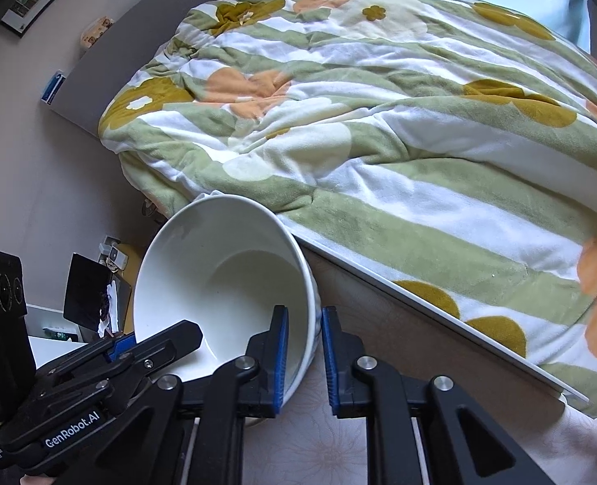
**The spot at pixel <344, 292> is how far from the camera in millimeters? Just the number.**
137

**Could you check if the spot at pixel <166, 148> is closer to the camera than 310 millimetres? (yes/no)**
No.

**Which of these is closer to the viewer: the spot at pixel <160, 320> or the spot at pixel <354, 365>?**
spot at pixel <354, 365>

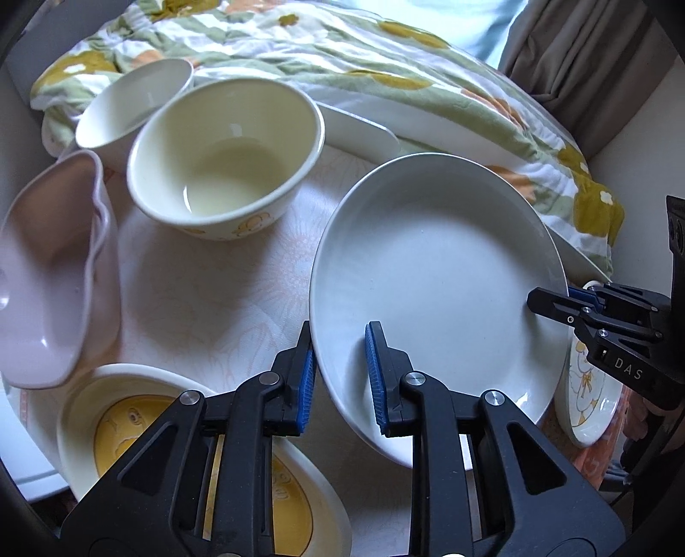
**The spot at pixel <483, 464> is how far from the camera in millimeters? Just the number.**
51

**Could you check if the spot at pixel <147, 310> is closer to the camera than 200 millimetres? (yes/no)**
Yes.

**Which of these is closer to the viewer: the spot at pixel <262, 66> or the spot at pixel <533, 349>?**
spot at pixel <533, 349>

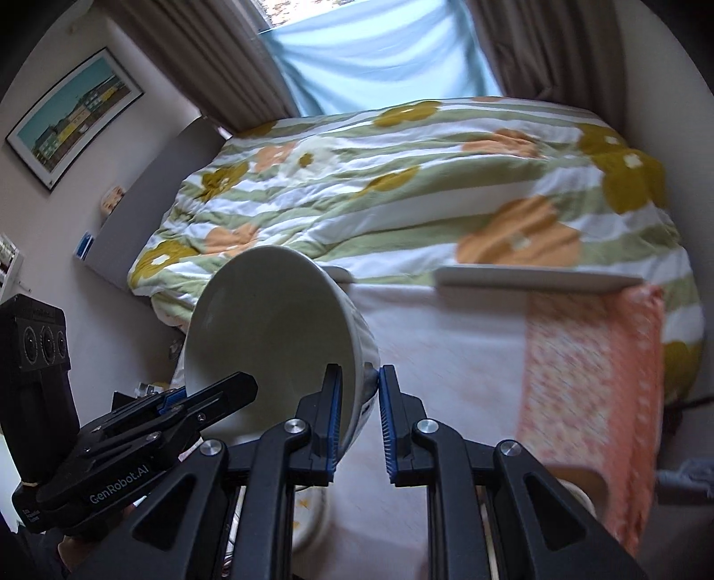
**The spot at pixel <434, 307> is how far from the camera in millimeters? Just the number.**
296

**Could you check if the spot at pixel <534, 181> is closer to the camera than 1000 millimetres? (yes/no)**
Yes.

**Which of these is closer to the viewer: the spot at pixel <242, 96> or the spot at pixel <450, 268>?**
spot at pixel <450, 268>

